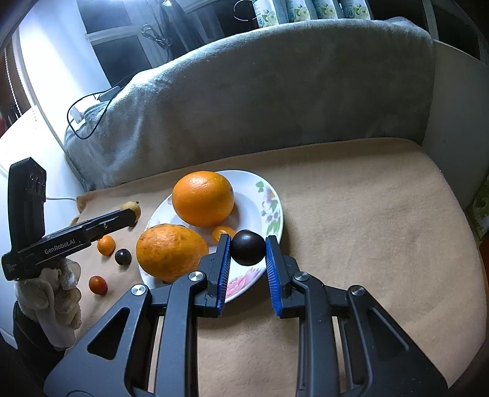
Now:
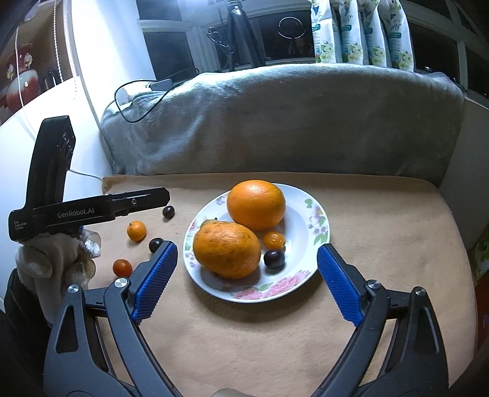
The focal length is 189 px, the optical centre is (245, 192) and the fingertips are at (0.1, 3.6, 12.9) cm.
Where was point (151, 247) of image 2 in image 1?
[117, 259]
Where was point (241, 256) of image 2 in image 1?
[177, 261]
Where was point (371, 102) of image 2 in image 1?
[317, 59]
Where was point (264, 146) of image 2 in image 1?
[209, 133]
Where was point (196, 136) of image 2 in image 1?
[141, 138]
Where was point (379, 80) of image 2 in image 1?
[322, 32]
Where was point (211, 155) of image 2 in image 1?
[159, 154]
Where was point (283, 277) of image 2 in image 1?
[234, 278]
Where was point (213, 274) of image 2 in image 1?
[163, 282]
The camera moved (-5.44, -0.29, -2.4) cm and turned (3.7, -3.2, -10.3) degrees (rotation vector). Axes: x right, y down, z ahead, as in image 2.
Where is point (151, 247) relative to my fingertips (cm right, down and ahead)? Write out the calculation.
Match in image 1: (117, 259)
Lens distortion: too large to triangulate
Depth ≈ 25.0 cm
Right of the camera ≈ -14.3 cm
Down from the camera ≈ 8.3 cm
Offset = (right, down, depth) − fingertips = (-14.3, 8.3, 25.0) − (0.1, 3.6, 12.9) = (-14.4, 4.7, 12.1) cm
Between the fingers? no
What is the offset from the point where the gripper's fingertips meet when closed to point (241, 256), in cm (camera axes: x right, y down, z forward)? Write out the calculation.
Match in image 1: (177, 261)
Lens distortion: too large to triangulate
Depth ≈ 16.3 cm
Right of the camera ≈ -0.4 cm
Down from the camera ≈ 5.8 cm
Offset = (right, down, depth) − fingertips = (-0.4, 5.8, 16.3) − (0.1, 3.6, 12.9) = (-0.5, 2.2, 3.4) cm
Between the fingers? no
